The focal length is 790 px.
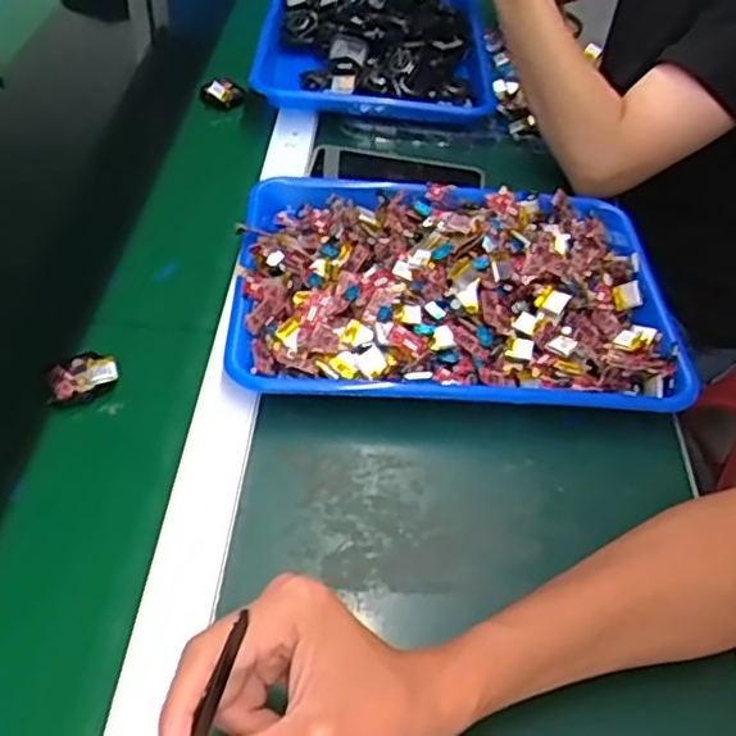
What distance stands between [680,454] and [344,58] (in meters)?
0.535

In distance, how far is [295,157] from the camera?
2.560 ft

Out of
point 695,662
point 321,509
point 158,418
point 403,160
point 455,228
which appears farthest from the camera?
point 403,160

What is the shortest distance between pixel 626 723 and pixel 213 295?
1.311 feet

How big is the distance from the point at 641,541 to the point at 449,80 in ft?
1.883

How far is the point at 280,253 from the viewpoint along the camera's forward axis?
0.571 metres

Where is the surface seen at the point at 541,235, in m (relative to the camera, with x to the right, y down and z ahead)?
(0.140, -0.107, 0.636)

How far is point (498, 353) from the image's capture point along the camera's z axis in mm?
566

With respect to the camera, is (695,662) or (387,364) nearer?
(695,662)

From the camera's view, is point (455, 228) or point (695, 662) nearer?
point (695, 662)

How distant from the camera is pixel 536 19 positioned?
683 millimetres

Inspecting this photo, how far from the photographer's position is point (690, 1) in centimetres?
76.9

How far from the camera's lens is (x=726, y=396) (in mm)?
1036

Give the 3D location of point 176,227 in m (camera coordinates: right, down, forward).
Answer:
(-0.225, -0.165, 0.926)

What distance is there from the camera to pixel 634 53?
0.860m

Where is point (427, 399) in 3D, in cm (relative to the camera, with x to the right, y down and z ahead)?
(4.0, 2.1, 53.1)

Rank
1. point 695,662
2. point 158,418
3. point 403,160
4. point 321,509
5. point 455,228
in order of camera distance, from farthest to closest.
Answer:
point 403,160
point 455,228
point 158,418
point 321,509
point 695,662

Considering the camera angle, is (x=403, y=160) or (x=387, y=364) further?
(x=403, y=160)

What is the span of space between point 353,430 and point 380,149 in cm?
36.5

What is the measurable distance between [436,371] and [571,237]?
0.590 ft

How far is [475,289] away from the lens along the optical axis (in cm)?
58.6

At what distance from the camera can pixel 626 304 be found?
23.97 inches

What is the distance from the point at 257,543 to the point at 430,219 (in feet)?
1.009
